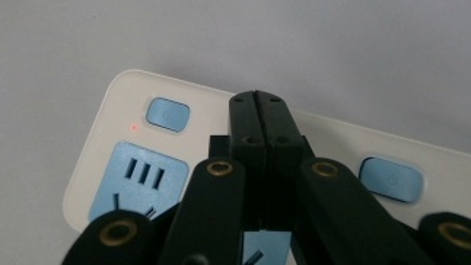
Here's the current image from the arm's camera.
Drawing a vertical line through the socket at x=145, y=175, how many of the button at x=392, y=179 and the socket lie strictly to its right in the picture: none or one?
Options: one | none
one
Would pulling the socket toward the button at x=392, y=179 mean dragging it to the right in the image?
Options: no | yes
yes
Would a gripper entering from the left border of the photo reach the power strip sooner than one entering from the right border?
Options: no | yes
yes
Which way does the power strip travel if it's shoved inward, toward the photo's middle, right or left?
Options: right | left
right
